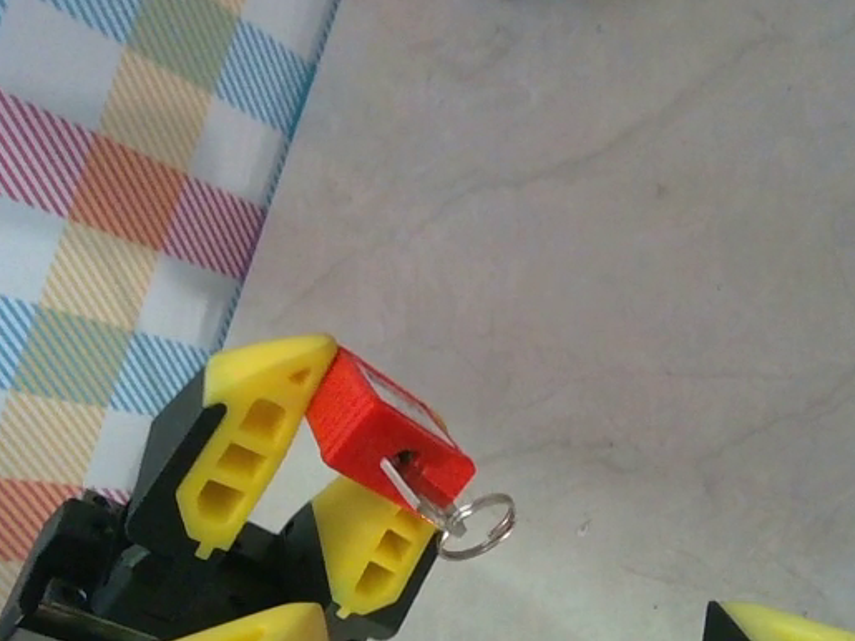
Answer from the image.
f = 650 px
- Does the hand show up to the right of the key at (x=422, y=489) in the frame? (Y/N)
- Y.
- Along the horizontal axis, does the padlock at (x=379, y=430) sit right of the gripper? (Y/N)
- N.
